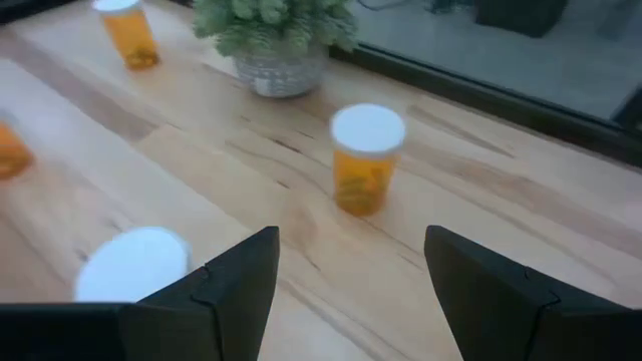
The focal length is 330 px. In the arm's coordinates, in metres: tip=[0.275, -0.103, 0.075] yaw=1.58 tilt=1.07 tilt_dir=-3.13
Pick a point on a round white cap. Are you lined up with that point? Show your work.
Round white cap: at (366, 126)
Where the gripper would land if lowered vertically: (342, 328)
Gap right in the image ≈ 0.014 m
Gap up in the image ≈ 0.095 m
Image right, in the arm's axes = (cos(yaw), sin(yaw)) = (cos(1.58), sin(1.58)) = (-0.009, 1.000)
Image up, in the arm's axes = (-sin(yaw), cos(yaw)) = (-1.000, -0.009)
Move = gap right * image right + gap up * image up = 0.014 * (-0.009, 1.000) + 0.095 * (-1.000, -0.009) = (-0.095, 0.013) m
New position = tip + move = (0.275, -0.103) + (-0.095, 0.013) = (0.180, -0.090) m
Length of the move = sqrt((-0.095)^2 + 0.013^2) = 0.096 m
Lined up (within 0.02 m)? 0.096 >= 0.02, so no
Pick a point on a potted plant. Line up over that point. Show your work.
Potted plant: at (275, 34)
Where the gripper would land if lowered vertically: (342, 328)
Gap right in the image ≈ -0.049 m
Gap up in the image ≈ 0.191 m
Image right, in the arm's axes = (cos(yaw), sin(yaw)) = (cos(1.58), sin(1.58)) = (-0.009, 1.000)
Image up, in the arm's axes = (-sin(yaw), cos(yaw)) = (-1.000, -0.009)
Move = gap right * image right + gap up * image up = -0.049 * (-0.009, 1.000) + 0.191 * (-1.000, -0.009) = (-0.191, -0.051) m
New position = tip + move = (0.275, -0.103) + (-0.191, -0.051) = (0.084, -0.154) m
Length of the move = sqrt((-0.191)^2 + (-0.051)^2) = 0.198 m
Already lined up (within 0.02 m)? 0.198 >= 0.02, so no
